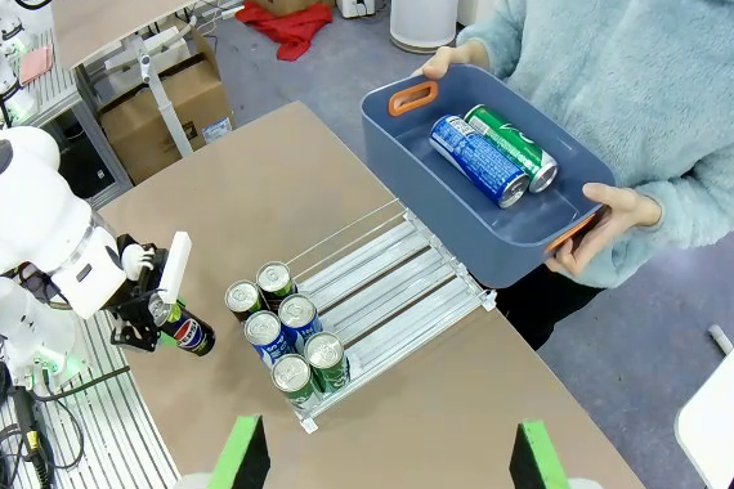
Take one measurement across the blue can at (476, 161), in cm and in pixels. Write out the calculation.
Real size ~ 5.7 cm
Edges: (463, 176), (493, 143)
Size in the image = sqrt((493 - 463)**2 + (176 - 143)**2) = 45 px
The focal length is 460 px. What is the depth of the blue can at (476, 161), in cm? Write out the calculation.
Distance from the camera = focal length * real size / size in the image = 460 * 5.7 / 45 = 58.3 cm
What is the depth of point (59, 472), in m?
0.772
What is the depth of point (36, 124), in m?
1.308
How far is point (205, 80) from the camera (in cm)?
187.4
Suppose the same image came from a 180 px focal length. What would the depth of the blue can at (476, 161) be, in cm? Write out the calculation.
Distance from the camera = focal length * real size / size in the image = 180 * 5.7 / 45 = 22.8 cm
